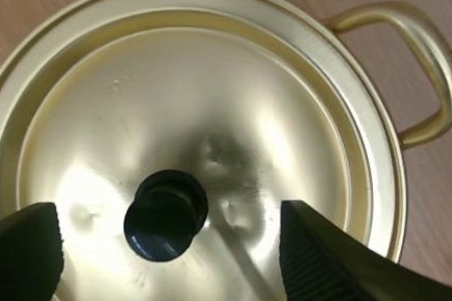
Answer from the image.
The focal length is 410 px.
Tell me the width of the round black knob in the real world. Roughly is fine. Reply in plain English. The round black knob is approximately 2 cm in width.
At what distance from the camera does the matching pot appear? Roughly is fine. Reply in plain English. The camera is separated from the matching pot by 13 cm.
